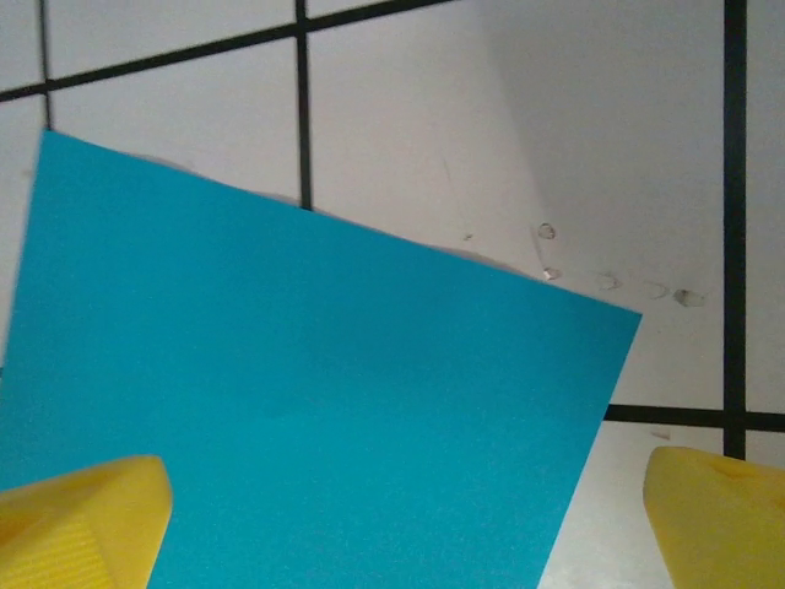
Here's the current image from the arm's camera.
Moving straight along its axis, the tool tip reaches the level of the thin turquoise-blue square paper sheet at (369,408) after 1.3in.
